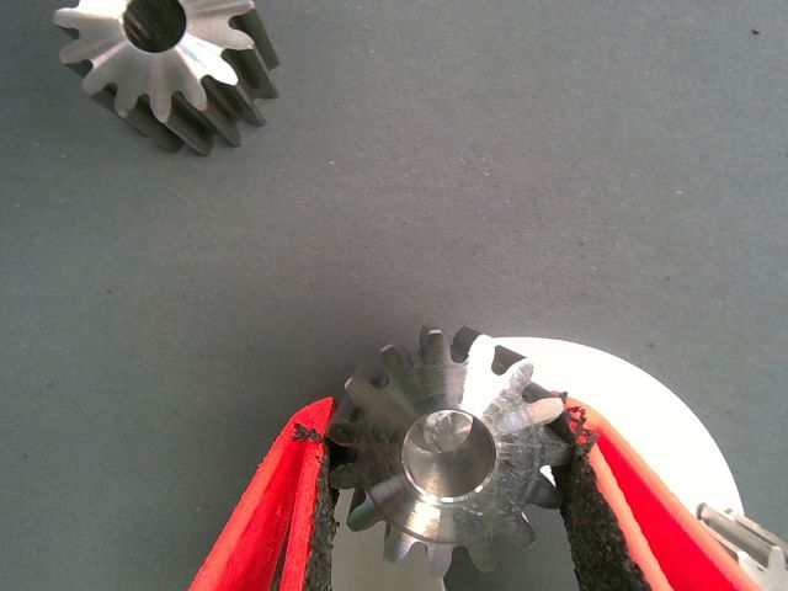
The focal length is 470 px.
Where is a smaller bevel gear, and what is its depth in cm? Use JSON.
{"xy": [411, 450], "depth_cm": 7.9}
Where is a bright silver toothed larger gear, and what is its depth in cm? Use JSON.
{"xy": [179, 67], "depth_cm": 11.4}
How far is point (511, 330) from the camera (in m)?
0.14
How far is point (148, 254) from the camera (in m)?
0.14
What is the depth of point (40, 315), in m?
0.14
